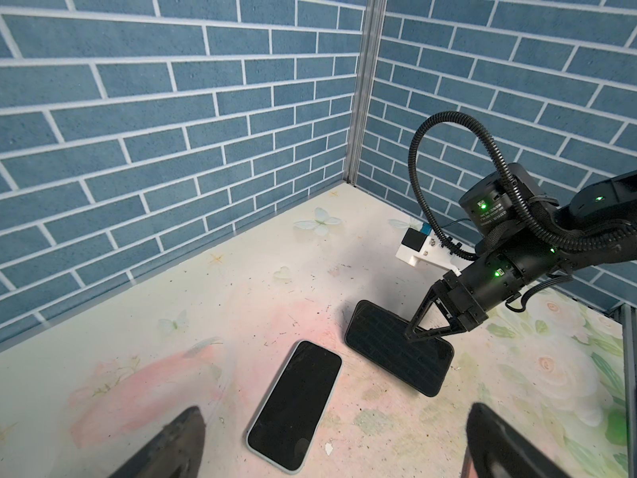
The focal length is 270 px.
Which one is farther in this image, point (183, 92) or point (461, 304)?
point (183, 92)

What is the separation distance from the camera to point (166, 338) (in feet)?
1.336

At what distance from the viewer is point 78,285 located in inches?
17.49

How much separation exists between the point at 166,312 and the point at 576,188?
31.30 inches

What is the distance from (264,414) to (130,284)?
1.101 feet

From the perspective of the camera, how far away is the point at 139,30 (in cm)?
37.7

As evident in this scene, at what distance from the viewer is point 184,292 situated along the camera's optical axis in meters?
0.474

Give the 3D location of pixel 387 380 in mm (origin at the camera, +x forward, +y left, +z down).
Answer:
(375, -103, 196)

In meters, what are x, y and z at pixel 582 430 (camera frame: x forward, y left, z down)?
(0.337, -0.374, 0.252)

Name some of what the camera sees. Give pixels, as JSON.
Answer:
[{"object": "ribbed black cable", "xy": [414, 165]}]

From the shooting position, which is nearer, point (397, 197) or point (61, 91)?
point (61, 91)

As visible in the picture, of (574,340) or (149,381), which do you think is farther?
(574,340)

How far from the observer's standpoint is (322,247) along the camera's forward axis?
59.0 centimetres

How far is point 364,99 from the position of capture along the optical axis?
753mm

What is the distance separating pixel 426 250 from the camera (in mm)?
356

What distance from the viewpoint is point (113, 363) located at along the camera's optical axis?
1.227 ft

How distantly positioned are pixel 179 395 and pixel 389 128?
72.6cm

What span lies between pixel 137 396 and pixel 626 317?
0.877 m
